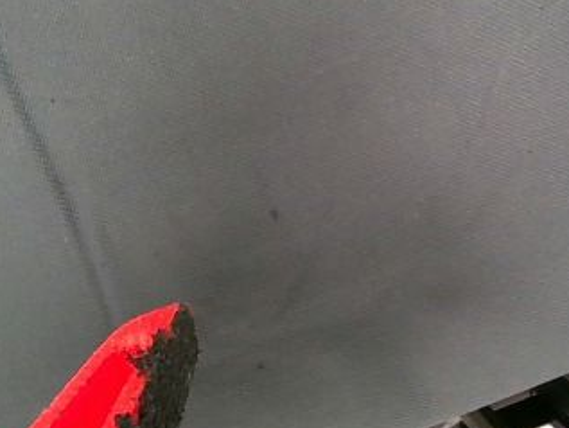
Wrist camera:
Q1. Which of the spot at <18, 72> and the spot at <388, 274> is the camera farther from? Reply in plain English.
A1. It would be the spot at <388, 274>.

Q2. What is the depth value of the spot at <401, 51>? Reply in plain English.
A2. Depth: 17.6 cm.

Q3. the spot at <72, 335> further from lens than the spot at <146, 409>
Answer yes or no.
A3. Yes.

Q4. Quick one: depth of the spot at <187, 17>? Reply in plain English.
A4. Its depth is about 16.7 cm.

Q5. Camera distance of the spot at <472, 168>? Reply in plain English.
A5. That's 19.0 cm.

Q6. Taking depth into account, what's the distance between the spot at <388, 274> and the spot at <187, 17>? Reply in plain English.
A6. Roughly 8.8 cm in a straight line.

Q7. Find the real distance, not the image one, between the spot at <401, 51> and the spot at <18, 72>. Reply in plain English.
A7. Best guess: 9.1 cm.

